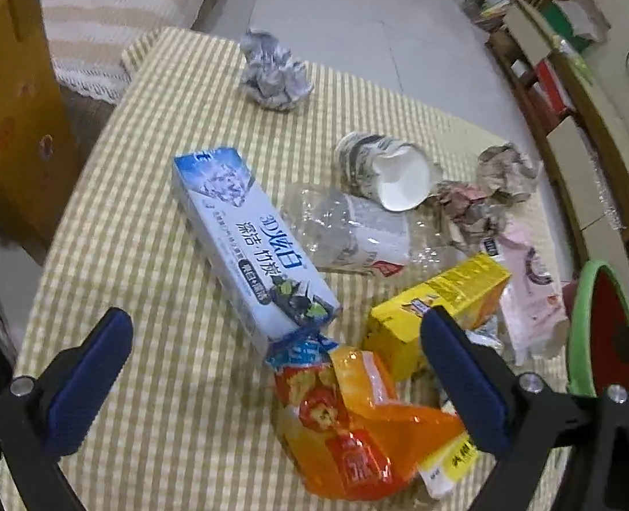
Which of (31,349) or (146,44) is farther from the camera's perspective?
(146,44)

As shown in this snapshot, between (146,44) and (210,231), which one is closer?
(210,231)

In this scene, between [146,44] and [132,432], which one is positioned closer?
[132,432]

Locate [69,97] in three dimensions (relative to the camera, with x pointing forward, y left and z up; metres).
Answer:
(0.303, 0.278, 0.174)

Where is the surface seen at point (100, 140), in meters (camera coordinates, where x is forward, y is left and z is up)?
(0.245, 0.178, 0.093)

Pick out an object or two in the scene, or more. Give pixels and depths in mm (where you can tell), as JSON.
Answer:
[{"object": "crushed clear bottle", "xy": [355, 229]}, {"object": "checked tablecloth", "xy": [165, 482], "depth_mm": 178}, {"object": "blue toothpaste box", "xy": [251, 246], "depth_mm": 201}, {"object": "orange snack wrapper", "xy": [355, 430], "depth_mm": 175}]

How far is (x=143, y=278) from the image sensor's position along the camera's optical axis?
22.3cm

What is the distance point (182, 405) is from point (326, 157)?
9.45 inches

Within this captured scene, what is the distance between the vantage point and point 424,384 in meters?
0.268

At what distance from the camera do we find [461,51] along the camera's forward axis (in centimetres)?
150.8

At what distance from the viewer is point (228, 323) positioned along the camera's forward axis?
0.766 feet

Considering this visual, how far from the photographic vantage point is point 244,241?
201 millimetres

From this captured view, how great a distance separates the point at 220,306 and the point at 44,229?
0.613ft

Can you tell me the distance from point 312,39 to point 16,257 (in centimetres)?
115.2

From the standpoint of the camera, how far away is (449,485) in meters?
0.201

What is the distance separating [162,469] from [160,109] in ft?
0.950

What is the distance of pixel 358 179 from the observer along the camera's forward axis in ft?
0.865

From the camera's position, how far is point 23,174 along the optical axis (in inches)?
7.79
